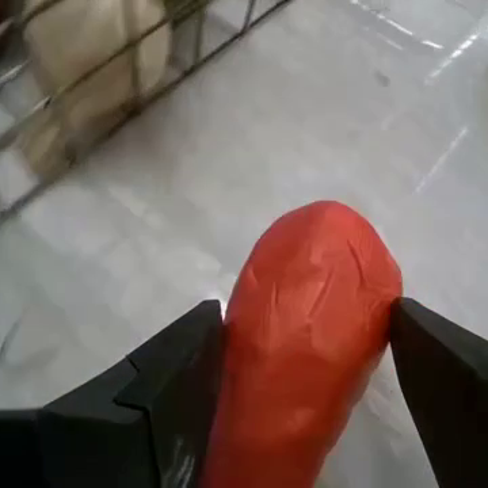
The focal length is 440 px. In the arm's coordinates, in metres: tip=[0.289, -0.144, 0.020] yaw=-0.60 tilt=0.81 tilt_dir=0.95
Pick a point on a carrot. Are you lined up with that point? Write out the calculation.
Carrot: pixel (308, 326)
Spot straight below the gripper: (308, 321)
Offset right in the image ~ -0.001 m
Offset up in the image ~ -0.004 m
Image right, in the arm's axes = (cos(yaw), sin(yaw)) = (cos(-0.60), sin(-0.60)) = (0.825, -0.565)
Image up, in the arm's axes = (-sin(yaw), cos(yaw)) = (0.565, 0.825)
Move = offset right * image right + offset up * image up = -0.001 * (0.825, -0.565) + (-0.004) * (0.565, 0.825) = (-0.003, -0.003) m
Goal = tip + move = (0.289, -0.144) + (-0.003, -0.003) = (0.286, -0.147) m
Length of the move = sqrt((-0.003)**2 + (-0.003)**2) = 0.004 m
Lined up (within 0.02 m)? 0.004 < 0.02, so yes
